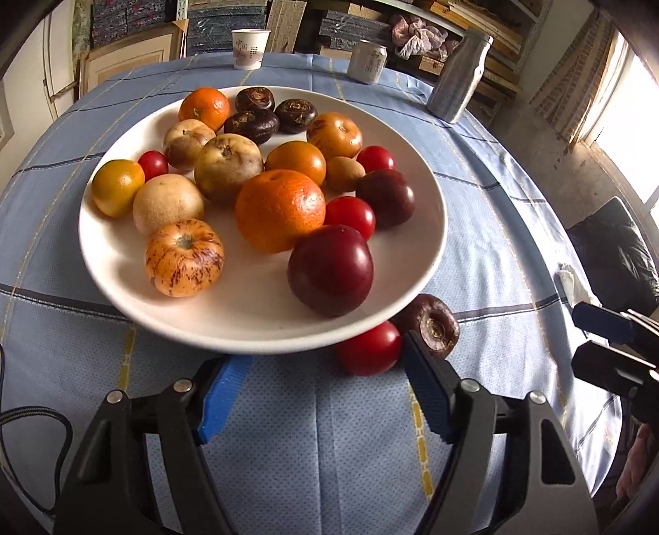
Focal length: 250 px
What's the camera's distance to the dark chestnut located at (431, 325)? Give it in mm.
Approximately 123 millimetres.
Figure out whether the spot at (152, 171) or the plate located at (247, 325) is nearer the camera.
The plate located at (247, 325) is closest.
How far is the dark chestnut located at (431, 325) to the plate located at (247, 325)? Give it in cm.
Just about 9.1 centimetres.
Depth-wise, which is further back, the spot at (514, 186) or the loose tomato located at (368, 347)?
The spot at (514, 186) is more distant.
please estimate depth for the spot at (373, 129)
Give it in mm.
It's roughly 212 millimetres from the lens.
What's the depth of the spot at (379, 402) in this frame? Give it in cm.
That's 11.8 centimetres.
